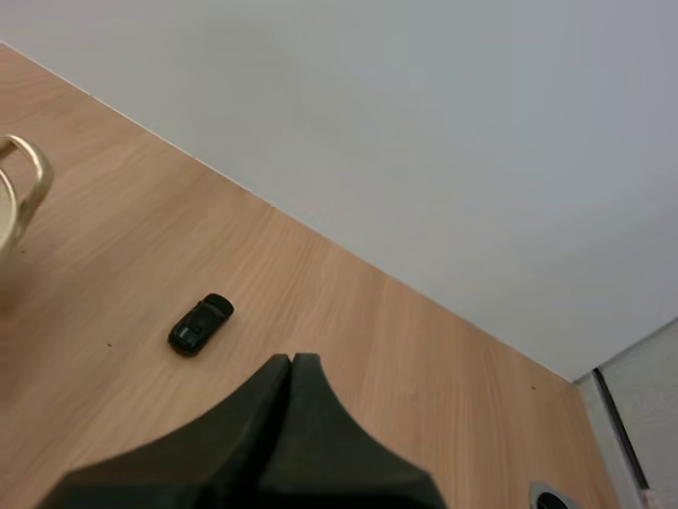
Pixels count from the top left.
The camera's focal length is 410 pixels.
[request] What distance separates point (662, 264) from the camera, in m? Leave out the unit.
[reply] 0.463
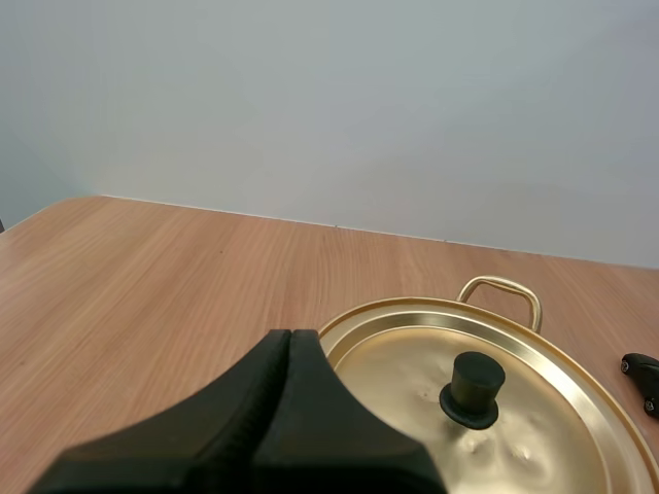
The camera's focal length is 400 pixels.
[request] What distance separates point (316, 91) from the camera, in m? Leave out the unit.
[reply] 0.420
